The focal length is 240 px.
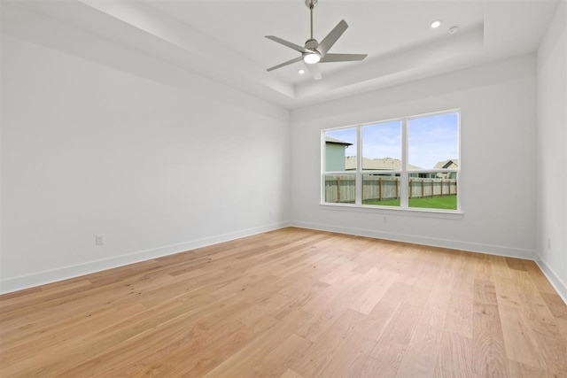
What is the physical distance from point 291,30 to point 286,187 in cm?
336

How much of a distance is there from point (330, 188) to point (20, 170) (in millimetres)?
4860

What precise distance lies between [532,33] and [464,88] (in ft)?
3.22

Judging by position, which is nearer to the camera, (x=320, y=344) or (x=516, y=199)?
(x=320, y=344)

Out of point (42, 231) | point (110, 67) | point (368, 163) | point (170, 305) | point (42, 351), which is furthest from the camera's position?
point (368, 163)

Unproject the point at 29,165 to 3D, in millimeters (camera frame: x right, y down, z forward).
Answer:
(-2647, -249, 2520)

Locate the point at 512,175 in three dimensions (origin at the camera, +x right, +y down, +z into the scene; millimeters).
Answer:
(3294, -191, 3475)

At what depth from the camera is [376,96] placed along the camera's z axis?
15.4ft

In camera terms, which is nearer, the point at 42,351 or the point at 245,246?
the point at 42,351

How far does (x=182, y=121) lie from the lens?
3830 millimetres

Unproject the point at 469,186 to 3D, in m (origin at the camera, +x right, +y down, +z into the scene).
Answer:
(2.92, -0.04, 3.80)

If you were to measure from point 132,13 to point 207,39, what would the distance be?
0.98 metres

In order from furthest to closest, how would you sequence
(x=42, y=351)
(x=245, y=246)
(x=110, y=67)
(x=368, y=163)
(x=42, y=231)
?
(x=368, y=163)
(x=245, y=246)
(x=110, y=67)
(x=42, y=231)
(x=42, y=351)

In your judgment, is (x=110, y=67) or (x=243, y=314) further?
(x=110, y=67)

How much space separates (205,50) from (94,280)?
324 cm

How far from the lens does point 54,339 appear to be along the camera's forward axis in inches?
65.9

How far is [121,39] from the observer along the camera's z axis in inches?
119

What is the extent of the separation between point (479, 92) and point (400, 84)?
1.20 metres

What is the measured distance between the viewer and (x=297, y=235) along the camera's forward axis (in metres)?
4.97

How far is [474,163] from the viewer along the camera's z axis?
3754 millimetres

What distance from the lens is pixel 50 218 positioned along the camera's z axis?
104 inches

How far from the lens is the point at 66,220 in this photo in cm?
274

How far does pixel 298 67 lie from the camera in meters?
4.37
